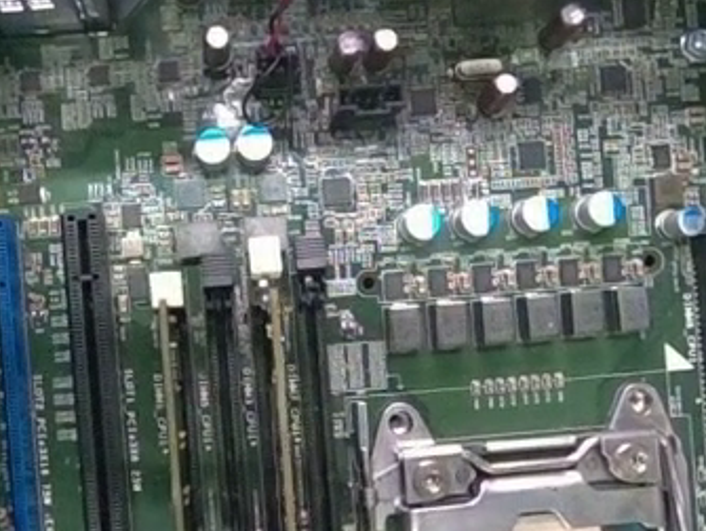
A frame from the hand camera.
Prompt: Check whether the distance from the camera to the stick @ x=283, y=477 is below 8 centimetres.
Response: No.

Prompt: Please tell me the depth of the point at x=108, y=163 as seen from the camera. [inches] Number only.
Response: 7.3

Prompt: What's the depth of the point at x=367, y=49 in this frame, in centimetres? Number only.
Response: 18.9

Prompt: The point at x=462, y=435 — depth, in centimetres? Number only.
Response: 19.4

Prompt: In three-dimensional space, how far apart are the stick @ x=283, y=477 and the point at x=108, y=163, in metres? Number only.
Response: 0.081

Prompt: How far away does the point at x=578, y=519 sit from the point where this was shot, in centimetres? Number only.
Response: 19.0

